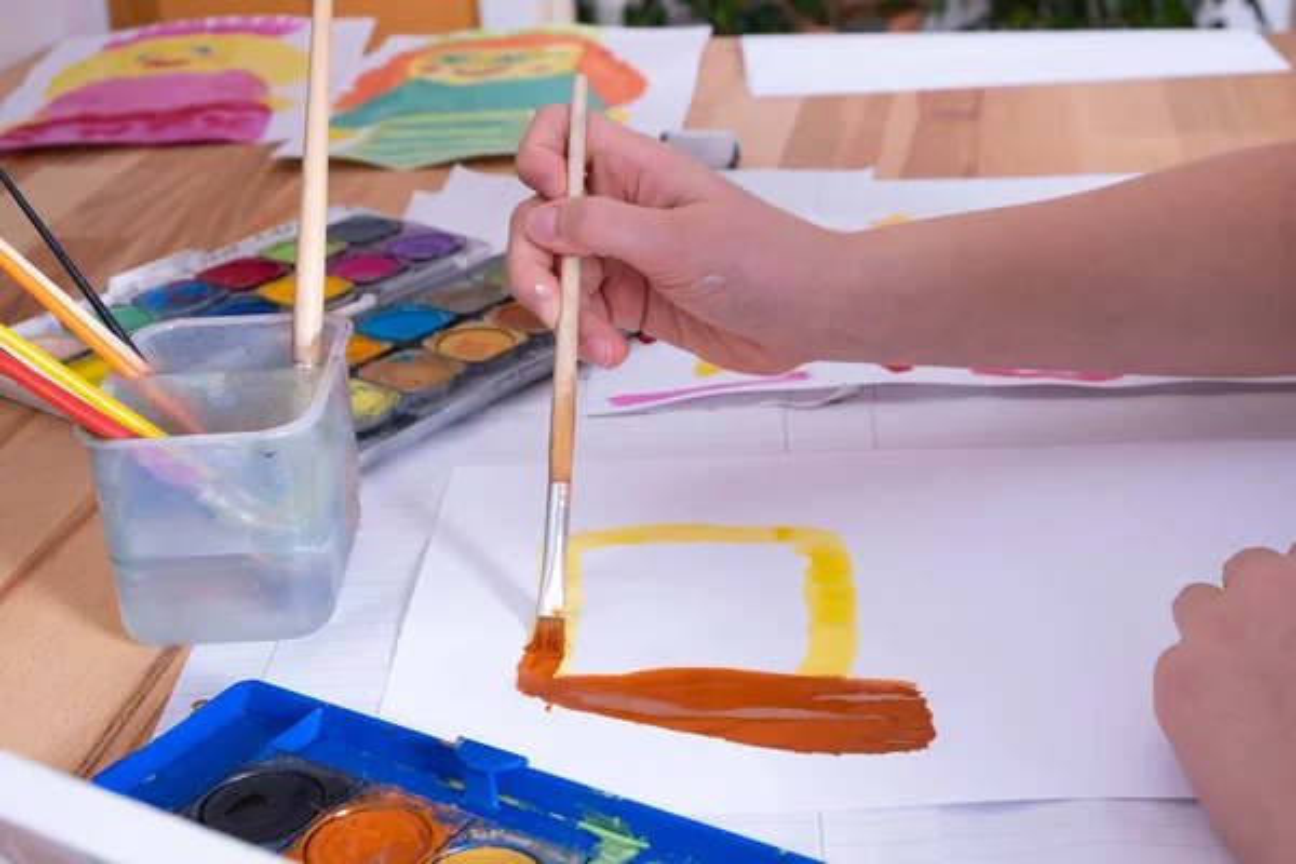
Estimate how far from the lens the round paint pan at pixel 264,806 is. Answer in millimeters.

Around 557 mm.

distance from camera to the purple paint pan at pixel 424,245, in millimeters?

Depth: 838 mm.

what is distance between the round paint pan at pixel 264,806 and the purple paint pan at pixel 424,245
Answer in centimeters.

~32.0 cm

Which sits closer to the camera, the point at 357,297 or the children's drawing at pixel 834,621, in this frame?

The children's drawing at pixel 834,621 is closer.

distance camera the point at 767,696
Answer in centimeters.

Around 60.2 cm.

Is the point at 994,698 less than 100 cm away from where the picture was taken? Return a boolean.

true

